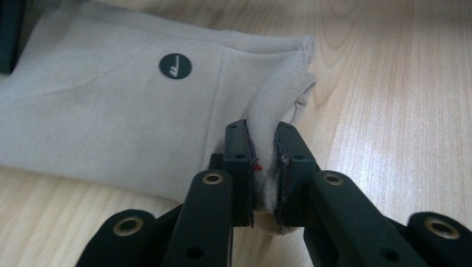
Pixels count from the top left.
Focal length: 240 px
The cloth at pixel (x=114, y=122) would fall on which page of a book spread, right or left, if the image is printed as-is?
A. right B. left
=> B
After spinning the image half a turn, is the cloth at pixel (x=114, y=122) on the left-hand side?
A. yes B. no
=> B
